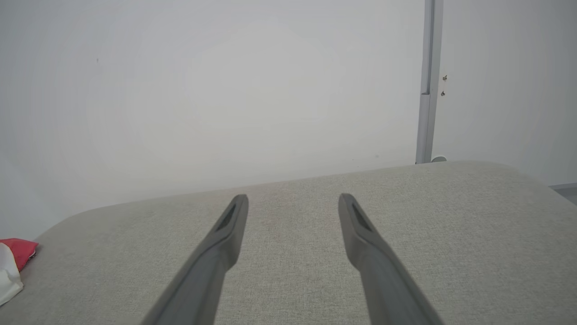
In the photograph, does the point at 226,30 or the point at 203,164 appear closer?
the point at 226,30

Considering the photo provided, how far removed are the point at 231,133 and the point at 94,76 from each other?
1.267 ft

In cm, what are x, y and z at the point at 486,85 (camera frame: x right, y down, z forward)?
(54.5, -20.7, 59.2)

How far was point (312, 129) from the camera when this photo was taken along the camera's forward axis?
601 millimetres

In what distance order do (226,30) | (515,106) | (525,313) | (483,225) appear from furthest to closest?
(515,106) → (226,30) → (483,225) → (525,313)

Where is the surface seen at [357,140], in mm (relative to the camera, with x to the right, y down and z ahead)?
(191, -57, 605)

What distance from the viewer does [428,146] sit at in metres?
0.664

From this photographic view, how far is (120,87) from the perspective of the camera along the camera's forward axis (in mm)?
583

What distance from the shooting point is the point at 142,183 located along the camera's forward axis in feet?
2.361

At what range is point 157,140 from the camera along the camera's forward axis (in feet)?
2.116

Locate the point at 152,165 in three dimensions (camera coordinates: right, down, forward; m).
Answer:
(-0.413, 0.011, 0.685)

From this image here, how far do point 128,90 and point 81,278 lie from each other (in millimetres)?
460

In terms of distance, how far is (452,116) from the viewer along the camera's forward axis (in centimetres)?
63.4

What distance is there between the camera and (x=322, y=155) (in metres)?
0.631

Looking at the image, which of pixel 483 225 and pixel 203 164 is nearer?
pixel 483 225

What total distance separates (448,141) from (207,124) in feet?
2.329

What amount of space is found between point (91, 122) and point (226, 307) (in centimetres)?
69.2

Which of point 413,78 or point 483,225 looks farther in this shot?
point 413,78

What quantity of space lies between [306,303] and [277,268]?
0.186 feet

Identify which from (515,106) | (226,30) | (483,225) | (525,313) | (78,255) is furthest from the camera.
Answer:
(515,106)

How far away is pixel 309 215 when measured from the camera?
0.353 metres

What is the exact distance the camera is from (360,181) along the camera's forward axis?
1.380 feet

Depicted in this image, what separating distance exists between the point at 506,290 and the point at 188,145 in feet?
2.251
